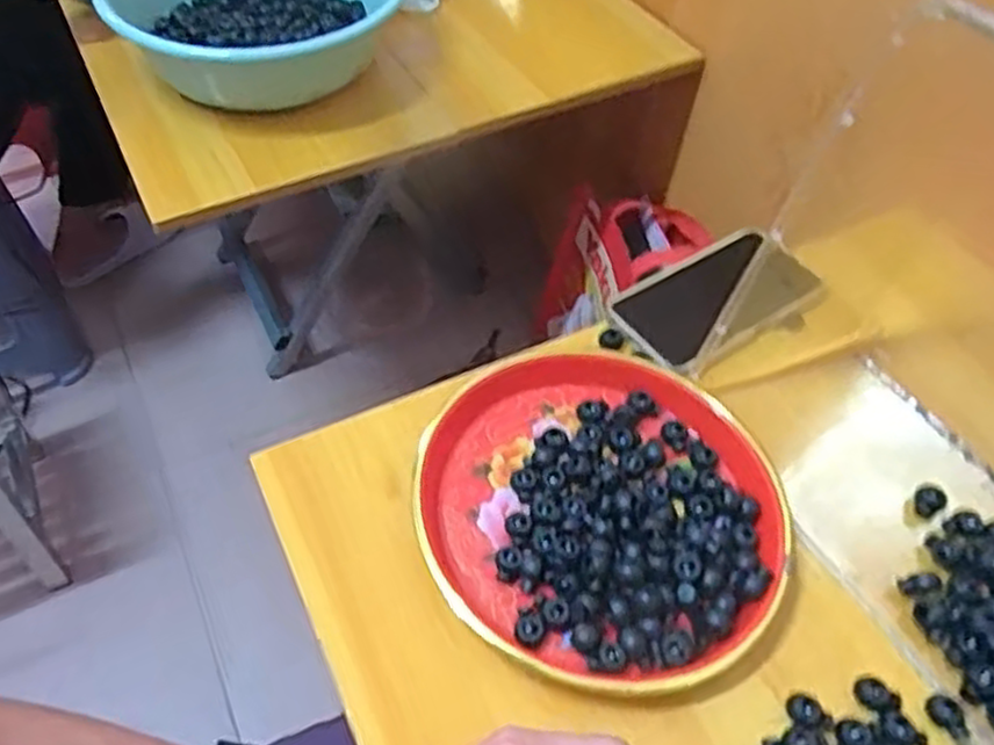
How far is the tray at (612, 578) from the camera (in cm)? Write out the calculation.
Opposite edges: (413, 517), (791, 517)
Physical size ≈ 23.5 cm
Size in the image = 791 - 413 = 378 px
Focal length ≈ 820 px
Depth = focal length × physical size / size in the image = 820 × 23.5 / 378 = 51.0 cm
